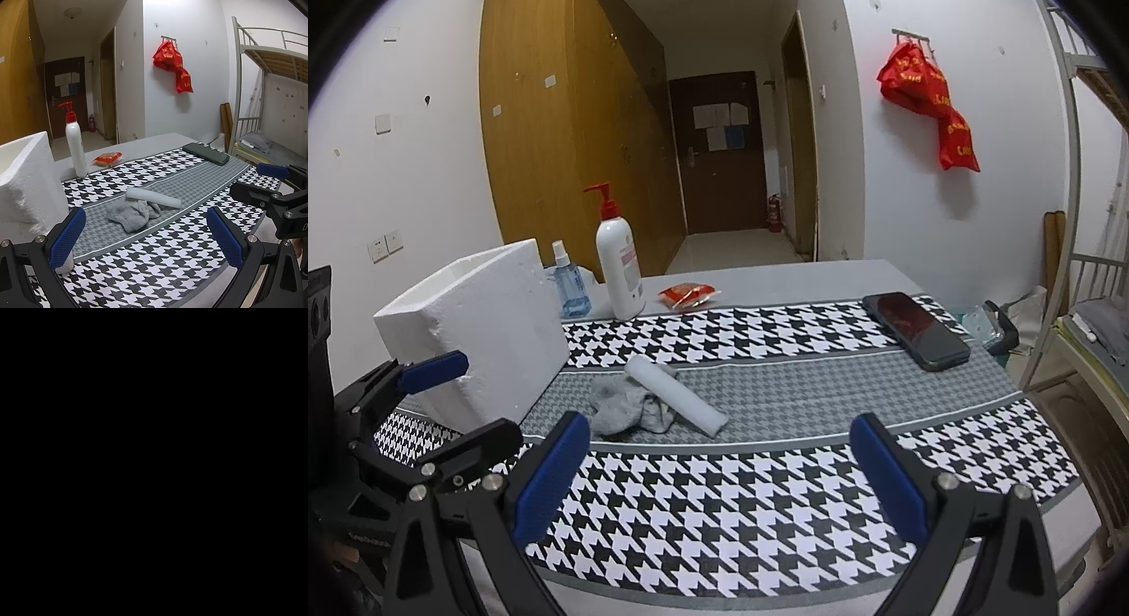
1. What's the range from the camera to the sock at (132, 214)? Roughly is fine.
9 inches
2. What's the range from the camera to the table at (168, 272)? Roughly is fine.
6 inches
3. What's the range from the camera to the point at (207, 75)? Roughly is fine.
67 inches
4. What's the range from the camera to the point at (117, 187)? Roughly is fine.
13 inches
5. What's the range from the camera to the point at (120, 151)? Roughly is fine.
20 inches
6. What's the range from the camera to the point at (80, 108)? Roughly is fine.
129 inches
